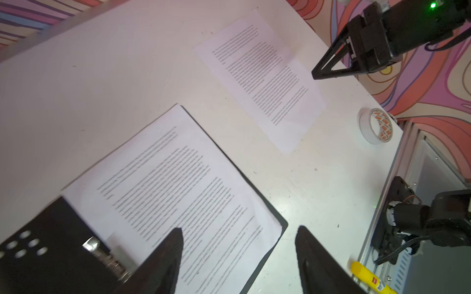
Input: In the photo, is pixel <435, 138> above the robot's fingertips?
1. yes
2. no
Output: 1.
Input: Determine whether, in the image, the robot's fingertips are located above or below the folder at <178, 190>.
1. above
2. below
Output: 2.
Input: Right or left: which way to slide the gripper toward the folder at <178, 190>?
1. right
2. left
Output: 2.
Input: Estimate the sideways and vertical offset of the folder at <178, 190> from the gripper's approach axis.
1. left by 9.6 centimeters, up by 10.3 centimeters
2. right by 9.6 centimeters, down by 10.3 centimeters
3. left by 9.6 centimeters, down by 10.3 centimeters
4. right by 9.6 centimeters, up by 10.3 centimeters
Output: 3.
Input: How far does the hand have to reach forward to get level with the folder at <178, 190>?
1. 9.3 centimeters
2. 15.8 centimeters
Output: 2.
